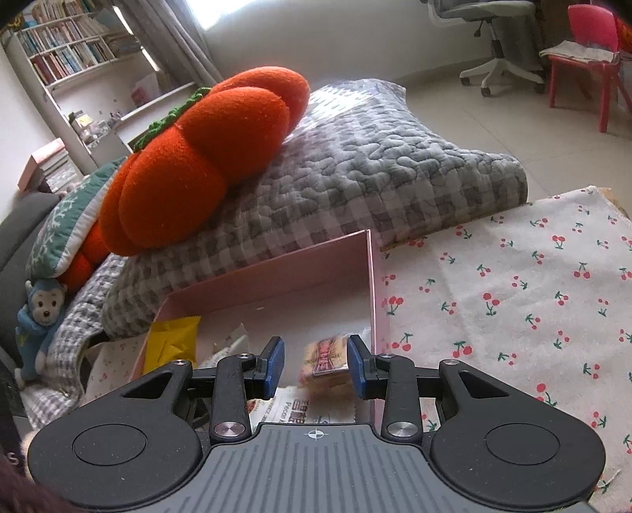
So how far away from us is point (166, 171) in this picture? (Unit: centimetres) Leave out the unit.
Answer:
26.2
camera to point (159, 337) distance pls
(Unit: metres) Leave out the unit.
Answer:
0.269
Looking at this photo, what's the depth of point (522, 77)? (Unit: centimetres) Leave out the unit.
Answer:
99.0
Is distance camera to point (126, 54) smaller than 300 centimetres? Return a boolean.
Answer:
True
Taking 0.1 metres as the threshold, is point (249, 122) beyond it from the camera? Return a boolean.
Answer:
True
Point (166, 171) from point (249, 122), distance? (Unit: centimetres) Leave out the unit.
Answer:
9.9
